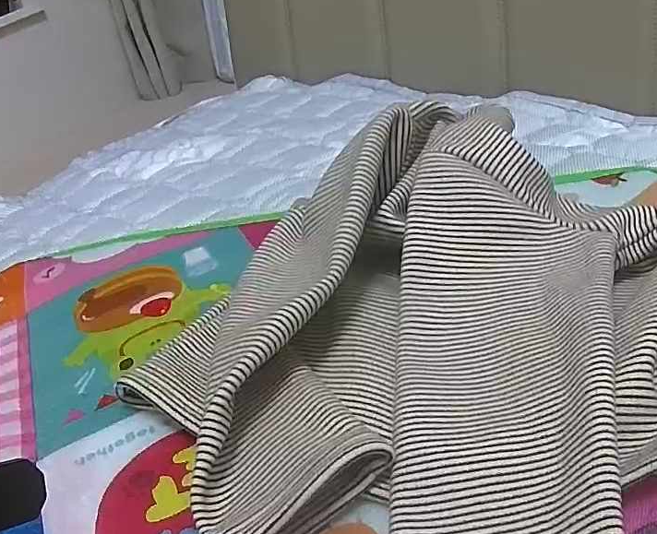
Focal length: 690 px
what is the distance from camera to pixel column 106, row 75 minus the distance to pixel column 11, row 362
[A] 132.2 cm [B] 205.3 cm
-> [A] 132.2 cm
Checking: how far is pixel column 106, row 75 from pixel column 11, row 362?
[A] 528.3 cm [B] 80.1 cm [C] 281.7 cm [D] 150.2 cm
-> [D] 150.2 cm
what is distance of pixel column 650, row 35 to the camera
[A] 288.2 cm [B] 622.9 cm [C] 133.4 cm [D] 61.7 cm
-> [D] 61.7 cm
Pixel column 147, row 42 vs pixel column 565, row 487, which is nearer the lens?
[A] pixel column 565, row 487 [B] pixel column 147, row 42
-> [A] pixel column 565, row 487
